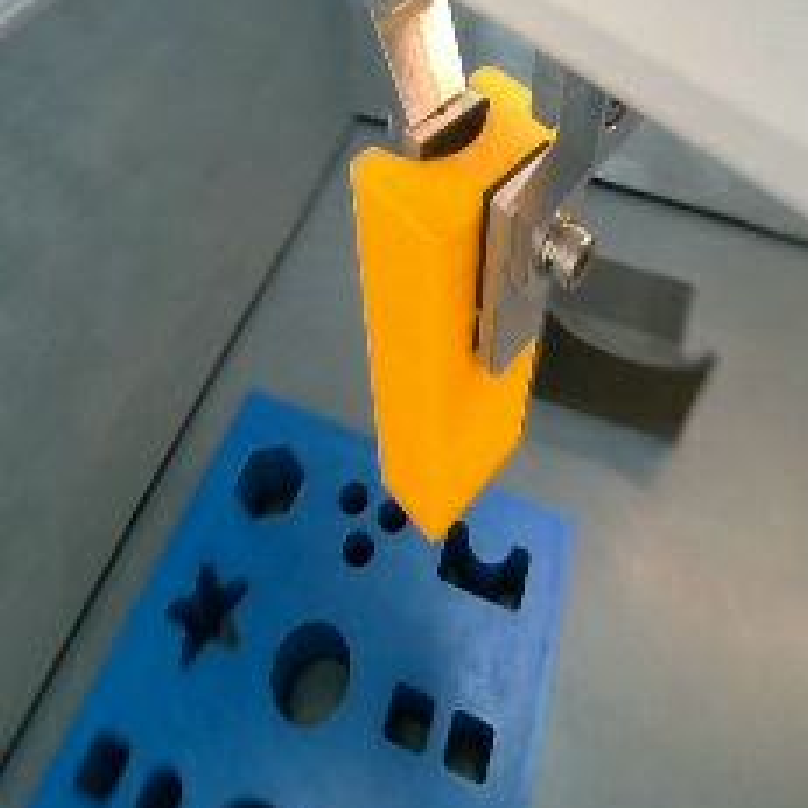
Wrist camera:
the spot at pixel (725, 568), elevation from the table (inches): 0
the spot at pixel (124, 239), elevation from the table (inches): 5
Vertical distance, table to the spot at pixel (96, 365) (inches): 3
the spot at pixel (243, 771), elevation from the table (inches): 2
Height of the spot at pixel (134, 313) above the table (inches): 3
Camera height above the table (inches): 14
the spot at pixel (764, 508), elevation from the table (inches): 0
